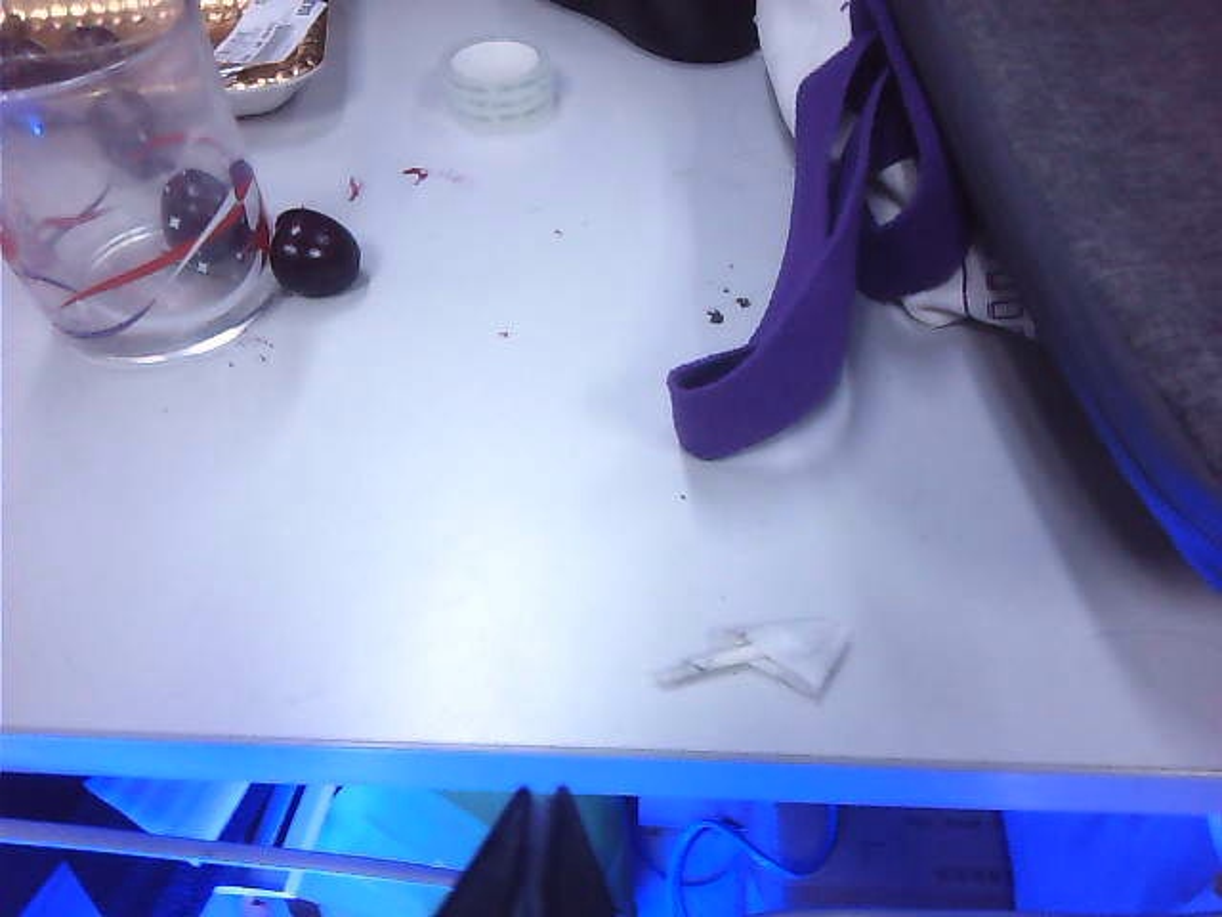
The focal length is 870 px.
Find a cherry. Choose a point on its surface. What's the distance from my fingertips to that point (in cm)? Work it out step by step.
Where the fingertips would meet: pixel (540, 794), depth ~ 9.6 cm
Cherry: pixel (316, 253), depth ~ 28.0 cm
Ahead = object depth - fingertip depth = 28.0 - 9.6 = 18.4 cm
Right of the fingertips ~ -8.9 cm
Down from the fingertips ~ -10.2 cm
Distance = sqrt(ahead**2 + right**2 + down**2) = sqrt(18.4**2 + (-8.9)**2 + (-10.2)**2) = 22.8 cm
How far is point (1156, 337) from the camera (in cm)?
18.8
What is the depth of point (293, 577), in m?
0.222
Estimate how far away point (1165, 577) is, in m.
0.223
